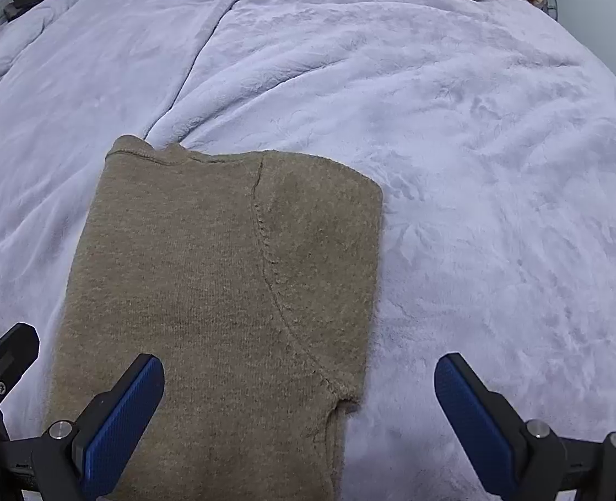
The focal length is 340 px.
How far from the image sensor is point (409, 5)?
402 mm

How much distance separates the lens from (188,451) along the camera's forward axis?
0.16 meters

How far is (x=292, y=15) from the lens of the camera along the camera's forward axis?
411 mm

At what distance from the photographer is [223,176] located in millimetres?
261

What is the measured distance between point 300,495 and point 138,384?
0.363 ft

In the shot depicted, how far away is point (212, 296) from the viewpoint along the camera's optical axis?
0.20 meters

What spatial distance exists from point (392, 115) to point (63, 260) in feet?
1.18

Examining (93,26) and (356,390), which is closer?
(356,390)

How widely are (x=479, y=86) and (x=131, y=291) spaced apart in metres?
0.42

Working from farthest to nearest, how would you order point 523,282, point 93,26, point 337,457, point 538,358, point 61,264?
point 93,26
point 61,264
point 523,282
point 538,358
point 337,457

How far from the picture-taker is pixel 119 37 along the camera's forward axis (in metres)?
0.43

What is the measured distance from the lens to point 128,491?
13.9 cm

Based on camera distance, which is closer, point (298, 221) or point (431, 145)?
point (298, 221)

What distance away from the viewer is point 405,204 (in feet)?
0.89

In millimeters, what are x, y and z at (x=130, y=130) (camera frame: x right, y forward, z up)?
(-210, 347, 145)

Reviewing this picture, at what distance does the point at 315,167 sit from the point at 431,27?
1.105 feet

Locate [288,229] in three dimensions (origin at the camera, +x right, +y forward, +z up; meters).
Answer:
(-0.012, 0.217, 0.013)

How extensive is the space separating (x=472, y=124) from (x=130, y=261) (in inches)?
13.87

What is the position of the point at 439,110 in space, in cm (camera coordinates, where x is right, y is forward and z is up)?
(14.4, 33.0, 15.4)

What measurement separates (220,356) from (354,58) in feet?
1.21

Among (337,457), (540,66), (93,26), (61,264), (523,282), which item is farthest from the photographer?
(93,26)

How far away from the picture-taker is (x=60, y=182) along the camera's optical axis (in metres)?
0.31
